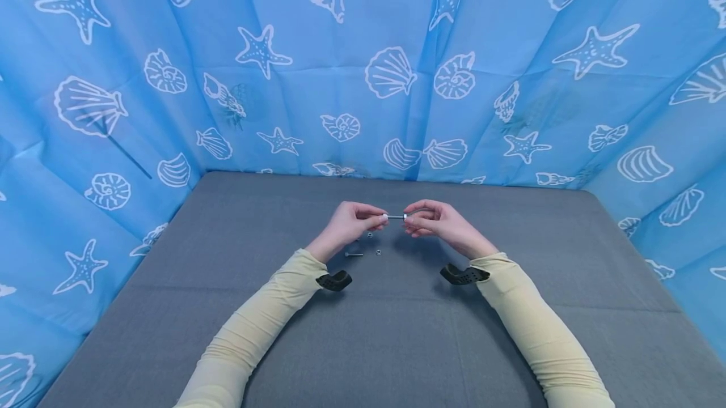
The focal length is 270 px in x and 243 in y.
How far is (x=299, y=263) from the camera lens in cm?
41.1

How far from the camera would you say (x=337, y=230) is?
1.422 feet

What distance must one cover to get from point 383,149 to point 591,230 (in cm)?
49.3

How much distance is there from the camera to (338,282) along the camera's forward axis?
42.6 centimetres

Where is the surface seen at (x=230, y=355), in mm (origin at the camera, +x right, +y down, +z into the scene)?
(-166, 219, 349)

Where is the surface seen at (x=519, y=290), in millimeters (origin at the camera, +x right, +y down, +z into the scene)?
(225, 136, 377)

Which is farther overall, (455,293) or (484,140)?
(484,140)

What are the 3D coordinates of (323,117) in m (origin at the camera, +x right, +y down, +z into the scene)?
(-0.074, -0.202, 0.573)

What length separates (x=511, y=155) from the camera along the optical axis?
0.615m

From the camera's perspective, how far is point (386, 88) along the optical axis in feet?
1.698

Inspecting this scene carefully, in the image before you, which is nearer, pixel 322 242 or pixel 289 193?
pixel 322 242

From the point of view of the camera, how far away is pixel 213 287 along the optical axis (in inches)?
19.57

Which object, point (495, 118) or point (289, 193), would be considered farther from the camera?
point (289, 193)

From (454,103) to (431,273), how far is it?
1.213 ft

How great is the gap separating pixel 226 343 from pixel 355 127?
489mm

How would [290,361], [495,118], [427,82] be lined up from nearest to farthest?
[290,361]
[427,82]
[495,118]

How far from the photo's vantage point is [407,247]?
56.3 cm

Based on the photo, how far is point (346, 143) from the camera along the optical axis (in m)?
0.626

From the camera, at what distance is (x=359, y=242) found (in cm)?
57.0

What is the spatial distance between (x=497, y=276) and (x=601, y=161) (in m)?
0.476

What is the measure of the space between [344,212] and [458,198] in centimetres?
32.5

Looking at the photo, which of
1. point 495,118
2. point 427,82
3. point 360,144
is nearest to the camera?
point 427,82

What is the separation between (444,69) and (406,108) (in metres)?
0.099
